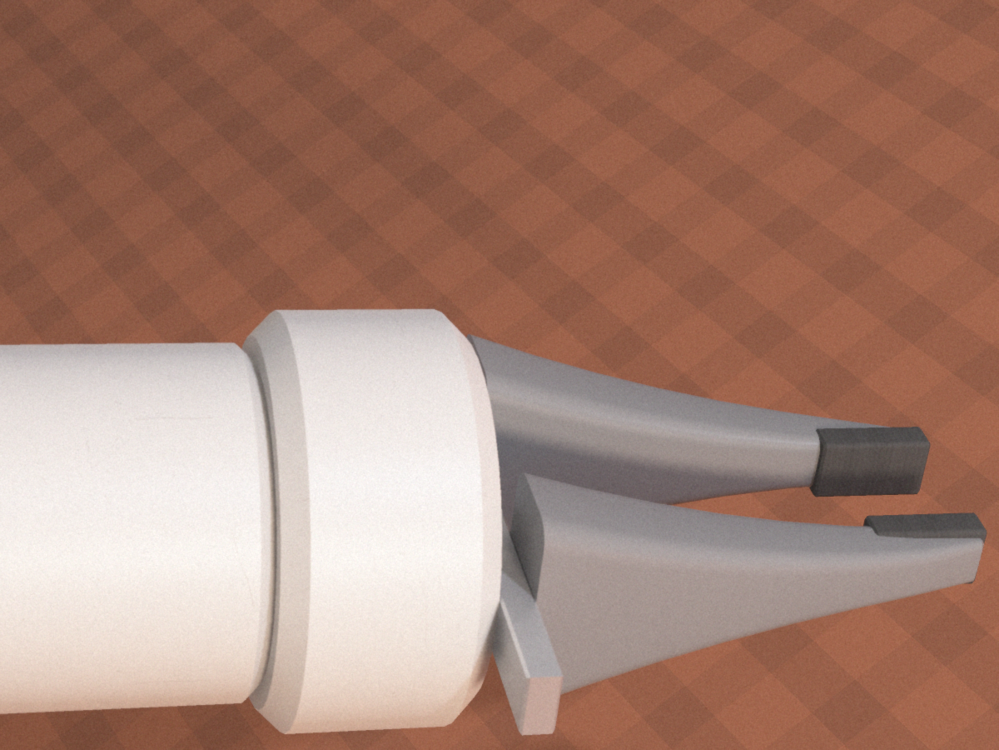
Query: Which one is deeper in the image, the spot at [250, 161] or the spot at [604, 626]?
A) the spot at [250, 161]
B) the spot at [604, 626]
Result: A
Query: How long would a straight line from the spot at [691, 450] to the spot at [655, 588] be?
A) 7 mm
B) 47 mm
C) 25 mm
D) 13 mm
Result: B
Query: Estimate the extra distance from the camera to the spot at [875, 238] compared with the spot at [655, 588].
A) 176 mm
B) 247 mm
C) 347 mm
D) 126 mm
Result: B
Query: What depth does the camera see the spot at [691, 450] at?
A) 94 mm
B) 451 mm
C) 43 mm
D) 206 mm
Result: B
Query: How far is the spot at [806, 559] from where the picture was taken?
A) 893 mm
B) 420 mm
Result: B
Query: How far away from the viewer does the spot at [821, 434] sit?
A) 251 mm
B) 138 mm
C) 75 mm
D) 458 mm
Result: D
Query: Tell me how far it is between the spot at [875, 238] and the spot at [604, 626].
A) 138 mm
B) 272 mm
Result: B
Query: How distant is the spot at [806, 559] from the spot at [250, 161]?
A) 813 mm
B) 105 mm
C) 208 mm
D) 412 mm
Result: D
